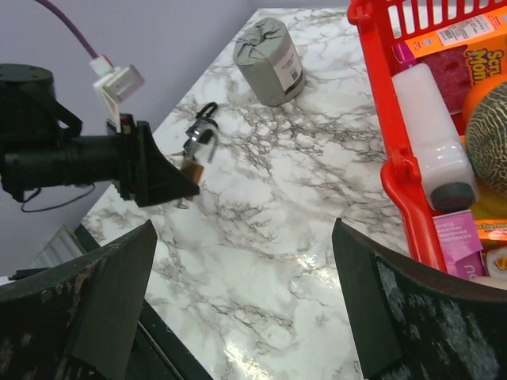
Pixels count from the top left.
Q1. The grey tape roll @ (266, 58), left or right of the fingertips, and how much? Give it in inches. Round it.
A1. Right: 1 inch.

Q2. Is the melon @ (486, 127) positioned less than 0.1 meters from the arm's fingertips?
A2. No.

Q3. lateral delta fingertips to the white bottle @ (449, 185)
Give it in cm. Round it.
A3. Right: 19 centimeters.

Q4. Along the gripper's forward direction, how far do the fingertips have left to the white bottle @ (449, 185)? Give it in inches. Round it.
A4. 4 inches.

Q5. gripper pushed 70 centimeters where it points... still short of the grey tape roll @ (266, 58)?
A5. No.

